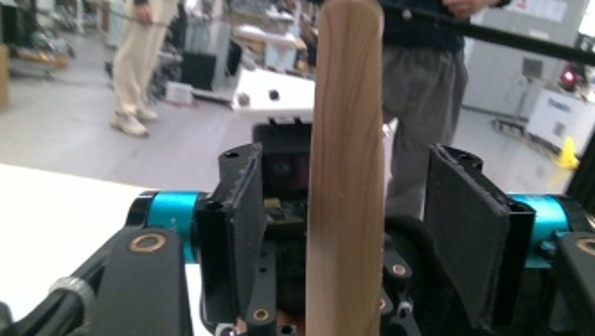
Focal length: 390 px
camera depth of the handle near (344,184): 0.08 m
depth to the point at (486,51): 4.40 m
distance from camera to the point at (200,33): 3.40 m
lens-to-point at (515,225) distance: 0.07 m
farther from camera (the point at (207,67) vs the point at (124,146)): The point at (207,67)
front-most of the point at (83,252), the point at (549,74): The point at (83,252)
